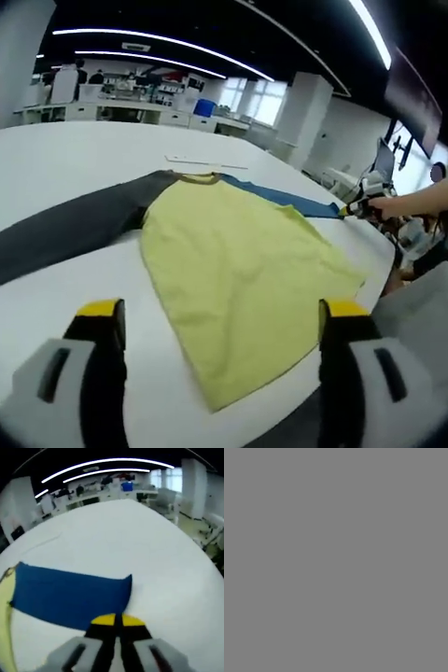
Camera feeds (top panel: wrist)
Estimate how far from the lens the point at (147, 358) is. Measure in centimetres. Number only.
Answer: 13.2
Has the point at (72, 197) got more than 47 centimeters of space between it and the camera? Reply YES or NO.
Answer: NO
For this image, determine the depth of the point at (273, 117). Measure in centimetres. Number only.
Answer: 510.0
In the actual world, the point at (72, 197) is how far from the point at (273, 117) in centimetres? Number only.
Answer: 599.6
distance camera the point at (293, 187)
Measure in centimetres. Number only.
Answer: 69.7
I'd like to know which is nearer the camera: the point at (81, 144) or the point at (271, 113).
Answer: point at (81, 144)
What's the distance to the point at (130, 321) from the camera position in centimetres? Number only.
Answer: 15.4
